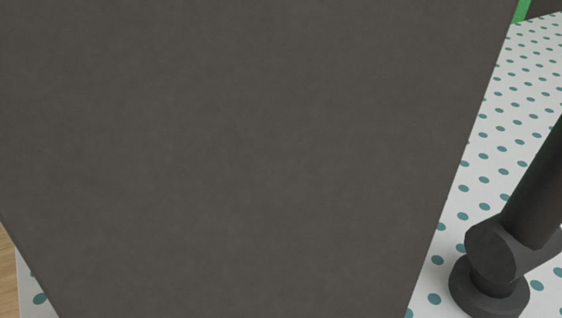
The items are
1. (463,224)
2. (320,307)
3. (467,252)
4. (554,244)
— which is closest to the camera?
(320,307)

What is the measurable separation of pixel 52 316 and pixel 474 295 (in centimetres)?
59.7

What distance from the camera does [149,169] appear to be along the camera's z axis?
271 millimetres

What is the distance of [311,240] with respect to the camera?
0.962 ft

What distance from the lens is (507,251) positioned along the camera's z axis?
0.542 meters

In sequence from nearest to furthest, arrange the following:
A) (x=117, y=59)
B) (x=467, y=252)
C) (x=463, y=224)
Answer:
1. (x=117, y=59)
2. (x=467, y=252)
3. (x=463, y=224)

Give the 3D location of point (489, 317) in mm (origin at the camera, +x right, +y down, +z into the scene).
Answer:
(288, 219, 618)

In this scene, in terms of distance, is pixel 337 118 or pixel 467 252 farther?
pixel 467 252

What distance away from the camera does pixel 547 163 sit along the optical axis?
0.474 m

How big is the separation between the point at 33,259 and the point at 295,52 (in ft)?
0.935

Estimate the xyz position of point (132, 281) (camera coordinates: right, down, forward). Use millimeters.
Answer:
(-119, 99, 358)

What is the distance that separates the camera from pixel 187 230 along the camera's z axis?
305 millimetres

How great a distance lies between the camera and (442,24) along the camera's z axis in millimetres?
189

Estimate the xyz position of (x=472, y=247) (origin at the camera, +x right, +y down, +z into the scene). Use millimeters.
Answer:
(255, 118, 597)

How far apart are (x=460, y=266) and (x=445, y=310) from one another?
2.66 inches

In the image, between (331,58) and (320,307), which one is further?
(320,307)

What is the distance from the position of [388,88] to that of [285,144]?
63 mm

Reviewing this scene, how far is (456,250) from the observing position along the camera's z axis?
0.727 metres

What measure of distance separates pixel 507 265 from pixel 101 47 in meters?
0.528

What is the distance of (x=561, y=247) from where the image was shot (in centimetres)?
57.2

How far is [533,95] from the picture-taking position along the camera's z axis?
1078 mm

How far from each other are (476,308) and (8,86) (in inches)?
24.20

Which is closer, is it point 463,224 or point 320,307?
point 320,307
